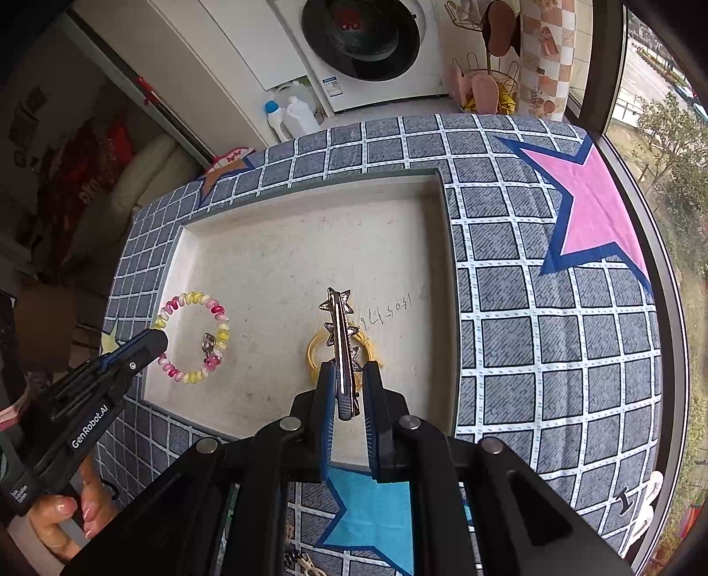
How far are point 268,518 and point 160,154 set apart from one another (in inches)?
53.23

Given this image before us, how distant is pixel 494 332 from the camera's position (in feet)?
0.544

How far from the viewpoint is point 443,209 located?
0.600 ft

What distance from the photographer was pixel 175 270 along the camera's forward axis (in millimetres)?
269

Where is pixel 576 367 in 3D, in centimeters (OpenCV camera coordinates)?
(16.2, 4.6, 13.6)

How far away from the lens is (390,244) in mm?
209

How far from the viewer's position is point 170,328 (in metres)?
0.258

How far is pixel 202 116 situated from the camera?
2.526 feet

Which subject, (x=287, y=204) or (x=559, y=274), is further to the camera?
(x=287, y=204)

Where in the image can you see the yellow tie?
(315, 352)

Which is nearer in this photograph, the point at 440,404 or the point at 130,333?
the point at 440,404

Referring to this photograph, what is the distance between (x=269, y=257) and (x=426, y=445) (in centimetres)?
21.7

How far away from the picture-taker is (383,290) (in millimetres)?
198

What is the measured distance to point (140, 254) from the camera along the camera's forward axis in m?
0.359

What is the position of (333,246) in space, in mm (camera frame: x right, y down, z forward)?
(-11, -47, 225)

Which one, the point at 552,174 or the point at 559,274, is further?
the point at 552,174

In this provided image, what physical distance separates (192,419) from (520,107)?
3.691 ft

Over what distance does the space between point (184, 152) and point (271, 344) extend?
132.6cm
